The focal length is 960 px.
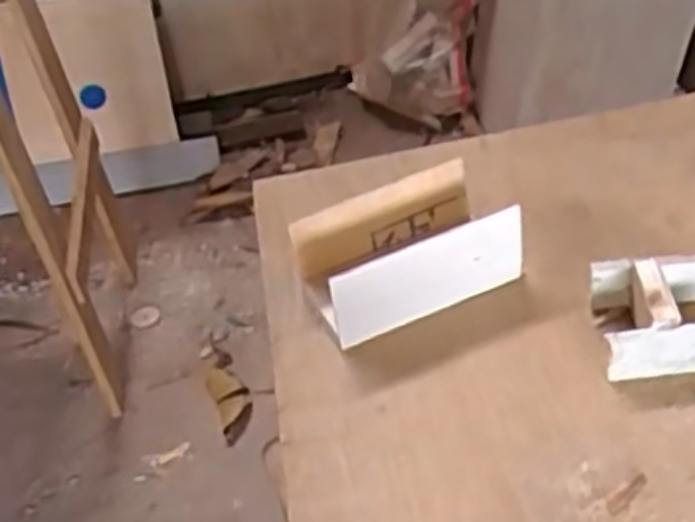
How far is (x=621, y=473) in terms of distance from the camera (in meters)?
0.552

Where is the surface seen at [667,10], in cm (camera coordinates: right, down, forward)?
(47.8, -37.4, 140.5)

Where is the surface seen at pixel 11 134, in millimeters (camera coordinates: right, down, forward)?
(-477, -182, 1408)

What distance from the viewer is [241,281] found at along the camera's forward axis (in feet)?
6.429

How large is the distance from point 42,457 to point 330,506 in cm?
121.3

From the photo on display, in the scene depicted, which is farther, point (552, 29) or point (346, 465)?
point (552, 29)

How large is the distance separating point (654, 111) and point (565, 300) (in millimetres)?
255

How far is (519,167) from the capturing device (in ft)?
2.602

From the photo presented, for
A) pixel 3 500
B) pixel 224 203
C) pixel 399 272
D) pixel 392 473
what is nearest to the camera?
pixel 392 473

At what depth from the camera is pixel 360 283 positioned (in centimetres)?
64.1

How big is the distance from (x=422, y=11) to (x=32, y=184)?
1.060 metres

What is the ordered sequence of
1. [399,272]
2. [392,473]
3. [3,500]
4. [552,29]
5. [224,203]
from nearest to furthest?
[392,473] → [399,272] → [3,500] → [552,29] → [224,203]

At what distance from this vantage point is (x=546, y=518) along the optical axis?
541 mm

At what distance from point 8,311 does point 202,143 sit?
0.576m

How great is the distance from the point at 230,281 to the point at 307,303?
4.152ft

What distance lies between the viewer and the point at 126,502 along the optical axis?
5.162ft

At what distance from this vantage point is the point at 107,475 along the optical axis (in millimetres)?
1618

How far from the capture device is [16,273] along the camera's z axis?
2.013 meters

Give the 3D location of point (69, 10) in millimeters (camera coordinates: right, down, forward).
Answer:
(-626, -567, 2217)

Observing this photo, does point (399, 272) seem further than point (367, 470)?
Yes

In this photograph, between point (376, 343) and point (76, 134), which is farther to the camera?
point (76, 134)

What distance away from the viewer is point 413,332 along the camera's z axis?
0.673 meters

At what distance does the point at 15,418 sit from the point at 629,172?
4.392 feet
